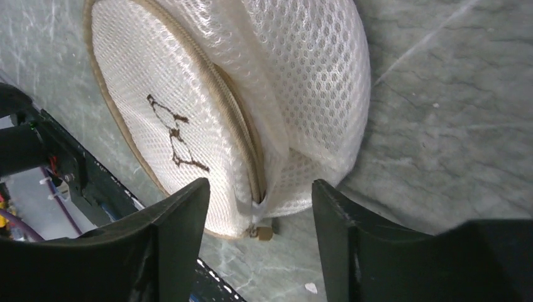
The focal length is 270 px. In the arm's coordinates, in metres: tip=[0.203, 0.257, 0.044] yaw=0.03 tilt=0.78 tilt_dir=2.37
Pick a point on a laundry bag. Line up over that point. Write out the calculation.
Laundry bag: pixel (234, 77)
Spot straight below the gripper: (260, 184)
Offset right in the image ≈ 0.001 m
Offset up in the image ≈ 0.058 m
Image right, in the arm's axes = (cos(yaw), sin(yaw)) = (cos(0.03), sin(0.03)) = (1.000, 0.030)
Image up, in the arm's axes = (-sin(yaw), cos(yaw)) = (-0.030, 1.000)
Move = offset right × image right + offset up × image up = 0.001 × (1.000, 0.030) + 0.058 × (-0.030, 1.000) = (-0.001, 0.058) m
New position = tip + move = (0.203, 0.257) + (-0.001, 0.058) = (0.202, 0.315) m
Distance to move = √((-0.001)² + 0.058²) = 0.058 m
Lined up before moving (within 0.02 m)? 0.058 ≥ 0.02, so no
